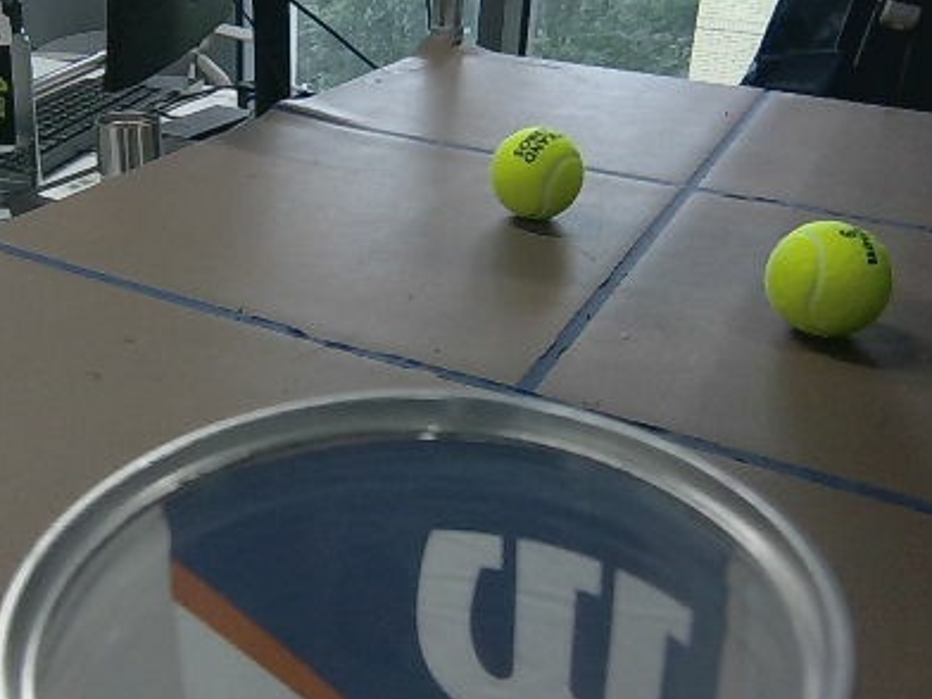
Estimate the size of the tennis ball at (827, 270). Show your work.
Real span ≈ 6.5 cm
Opposite edges: (827, 222), (827, 336)
Span in pixels = 336 - 222 = 114 px
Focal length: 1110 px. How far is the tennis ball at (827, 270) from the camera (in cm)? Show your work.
Distance = focal length × real span / span in pixels = 1110 × 6.5 / 114 = 63.3 cm
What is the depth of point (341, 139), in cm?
100.4
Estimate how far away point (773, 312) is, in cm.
68.3
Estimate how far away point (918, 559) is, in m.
0.458
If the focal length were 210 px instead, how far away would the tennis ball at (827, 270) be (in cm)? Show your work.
Distance = focal length × real span / span in pixels = 210 × 6.5 / 114 = 12.0 cm
